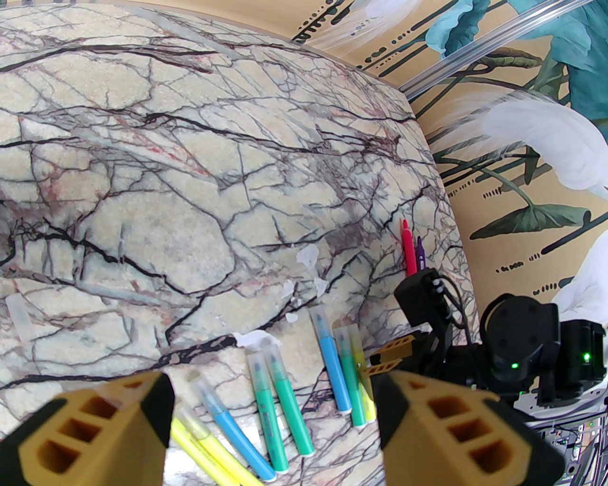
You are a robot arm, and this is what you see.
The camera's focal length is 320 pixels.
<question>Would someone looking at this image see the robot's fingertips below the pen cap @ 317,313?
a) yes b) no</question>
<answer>a</answer>
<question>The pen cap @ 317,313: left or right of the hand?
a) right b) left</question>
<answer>a</answer>
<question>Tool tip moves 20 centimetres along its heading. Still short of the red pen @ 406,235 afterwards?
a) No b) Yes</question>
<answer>b</answer>
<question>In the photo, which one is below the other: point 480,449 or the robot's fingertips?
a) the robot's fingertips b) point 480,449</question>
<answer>b</answer>
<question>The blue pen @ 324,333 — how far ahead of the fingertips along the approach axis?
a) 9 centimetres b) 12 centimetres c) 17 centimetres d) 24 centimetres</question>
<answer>c</answer>
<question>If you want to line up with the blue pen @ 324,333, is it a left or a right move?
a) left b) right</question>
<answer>b</answer>
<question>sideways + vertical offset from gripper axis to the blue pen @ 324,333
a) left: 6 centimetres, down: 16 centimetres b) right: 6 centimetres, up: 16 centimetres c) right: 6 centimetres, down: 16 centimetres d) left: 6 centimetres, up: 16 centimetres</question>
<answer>c</answer>
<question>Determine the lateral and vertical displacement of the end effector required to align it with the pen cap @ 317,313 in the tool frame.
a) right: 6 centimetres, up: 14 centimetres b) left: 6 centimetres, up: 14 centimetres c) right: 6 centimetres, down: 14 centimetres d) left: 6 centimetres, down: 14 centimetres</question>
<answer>c</answer>
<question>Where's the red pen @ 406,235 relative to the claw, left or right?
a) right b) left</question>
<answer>a</answer>
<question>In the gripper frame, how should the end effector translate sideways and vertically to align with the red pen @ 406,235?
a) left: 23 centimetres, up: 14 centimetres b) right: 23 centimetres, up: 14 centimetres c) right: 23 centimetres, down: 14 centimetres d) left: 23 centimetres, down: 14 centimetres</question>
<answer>c</answer>
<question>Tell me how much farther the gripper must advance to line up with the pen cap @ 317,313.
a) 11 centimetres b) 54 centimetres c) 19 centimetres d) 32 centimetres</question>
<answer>c</answer>
